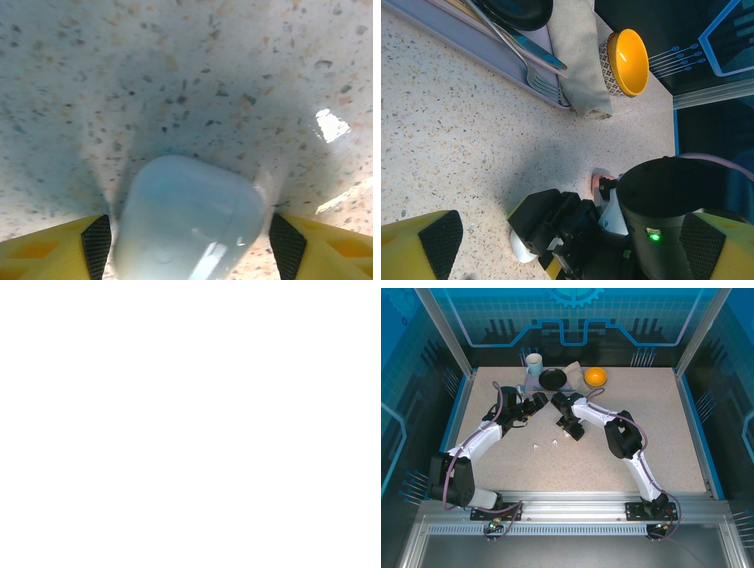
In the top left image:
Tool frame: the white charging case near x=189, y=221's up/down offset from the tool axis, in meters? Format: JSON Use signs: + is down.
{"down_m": -0.014}

